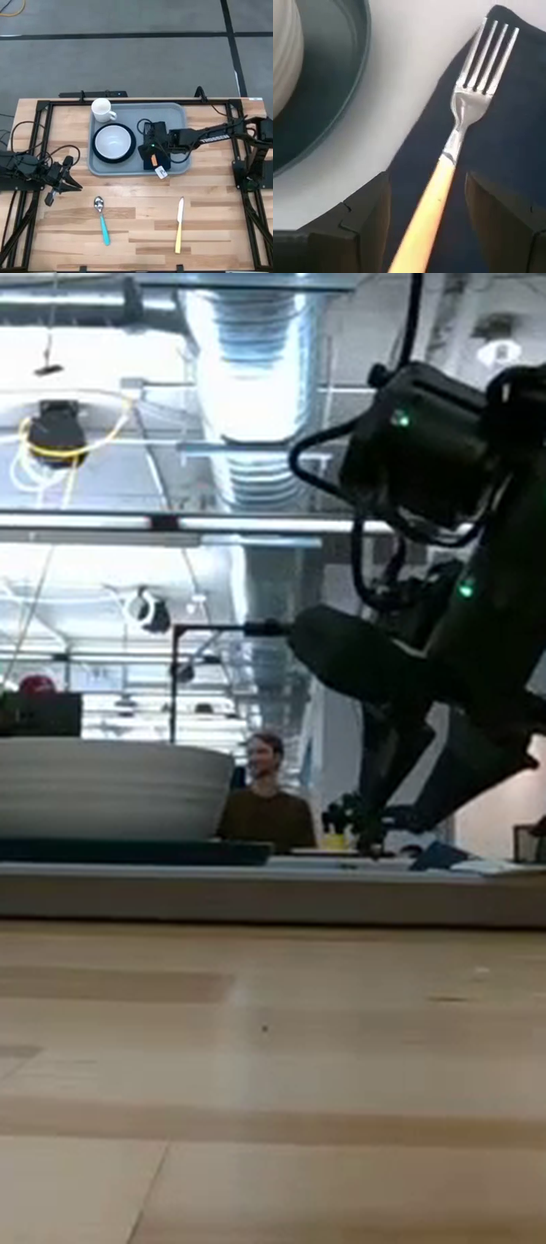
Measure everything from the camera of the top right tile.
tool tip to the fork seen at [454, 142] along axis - 1.7 in
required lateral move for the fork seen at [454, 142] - Right
